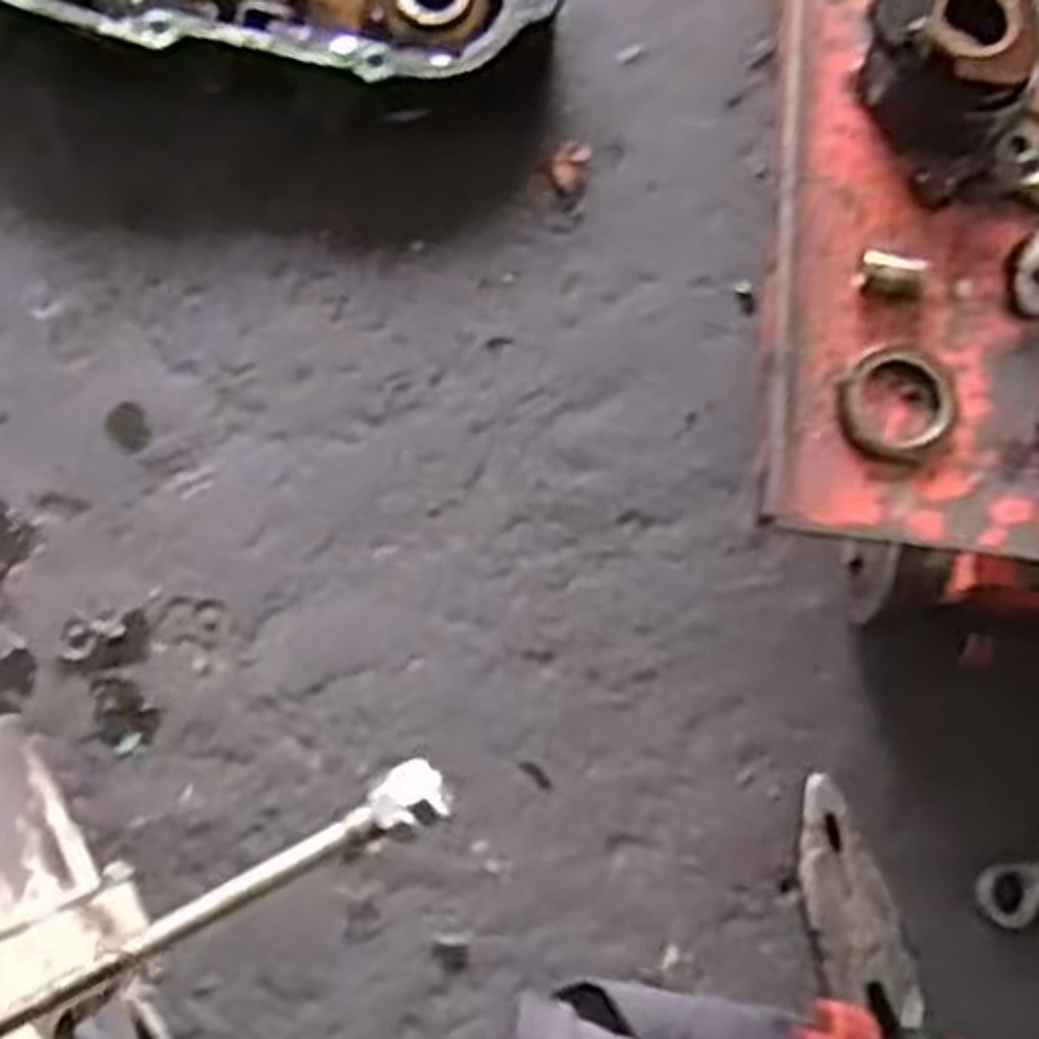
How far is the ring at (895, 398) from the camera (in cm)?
34.0
